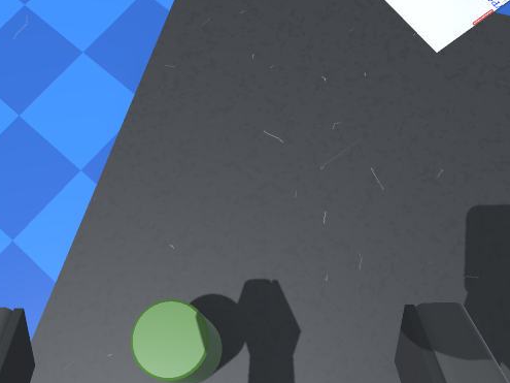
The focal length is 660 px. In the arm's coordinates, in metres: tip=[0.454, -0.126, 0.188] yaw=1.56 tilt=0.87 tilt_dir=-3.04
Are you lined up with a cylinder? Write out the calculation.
Cylinder: at (175, 343)
Spot straight below the gripper: (260, 374)
Offset right in the image ≈ -0.027 m
Offset up in the image ≈ 0.009 m
Image right, in the arm's axes = (cos(yaw), sin(yaw)) = (cos(1.56), sin(1.56)) = (0.011, 1.000)
Image up, in the arm's axes = (-sin(yaw), cos(yaw)) = (-1.000, 0.011)
Move = offset right × image right + offset up × image up = -0.027 × (0.011, 1.000) + 0.009 × (-1.000, 0.011) = (-0.009, -0.027) m
Target = tip + move = (0.454, -0.126) + (-0.009, -0.027) = (0.445, -0.153) m
Length of the move = √((-0.009)² + (-0.027)²) = 0.028 m
Lined up (within 0.02 m)? 0.028 ≥ 0.02, so no
